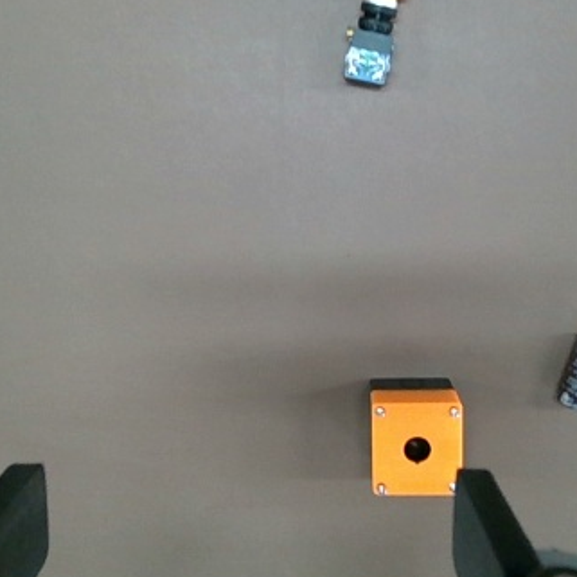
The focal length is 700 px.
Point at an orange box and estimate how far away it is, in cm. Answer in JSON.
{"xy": [416, 414], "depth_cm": 55.9}
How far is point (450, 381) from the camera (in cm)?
61.2
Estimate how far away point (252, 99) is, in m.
0.594
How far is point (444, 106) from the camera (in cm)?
58.5
